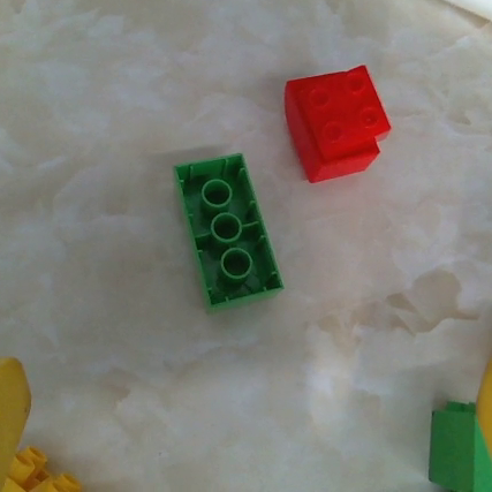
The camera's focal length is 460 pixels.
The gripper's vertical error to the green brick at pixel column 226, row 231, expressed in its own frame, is 0.8in down.
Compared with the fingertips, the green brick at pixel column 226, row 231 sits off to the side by 0.5in left.
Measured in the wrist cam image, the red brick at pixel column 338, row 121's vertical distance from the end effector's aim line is 0.9in up.
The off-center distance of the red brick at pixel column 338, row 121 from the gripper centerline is 1.4in right.
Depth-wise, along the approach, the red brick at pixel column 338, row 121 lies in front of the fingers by 5.0in.
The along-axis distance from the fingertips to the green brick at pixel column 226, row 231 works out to 4.2in.
